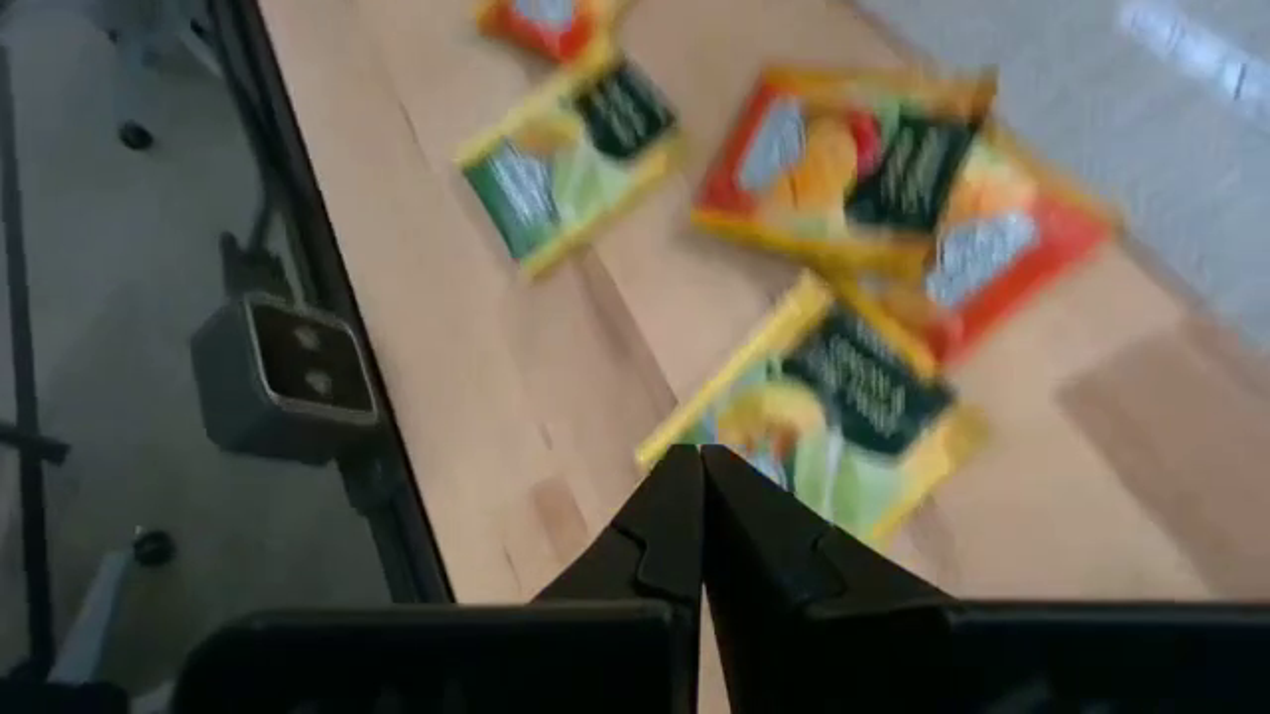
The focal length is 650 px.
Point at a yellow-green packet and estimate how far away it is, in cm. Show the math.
Pixel: (854, 429)
Edge pixels: (730, 362), (899, 524)
Apparent size = √((899 - 730)² + (524 - 362)²) = 234 px
Actual size ≈ 6.5 cm
Depth = focal length · actual size / apparent size = 650 · 6.5 / 234 = 18.1 cm
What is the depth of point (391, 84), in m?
0.285
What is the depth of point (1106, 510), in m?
0.158
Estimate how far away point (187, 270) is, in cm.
163.9
